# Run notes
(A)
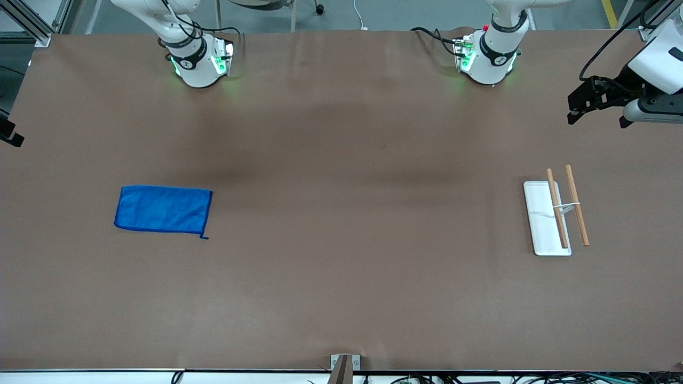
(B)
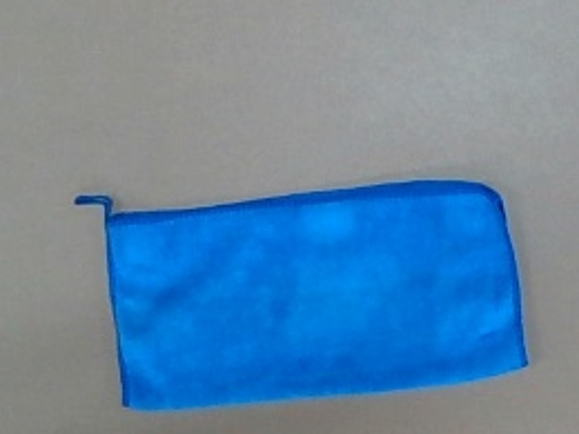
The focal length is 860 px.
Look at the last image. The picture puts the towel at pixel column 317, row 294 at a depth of 63.5 cm.
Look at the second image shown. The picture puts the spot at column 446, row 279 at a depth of 62.1 cm.
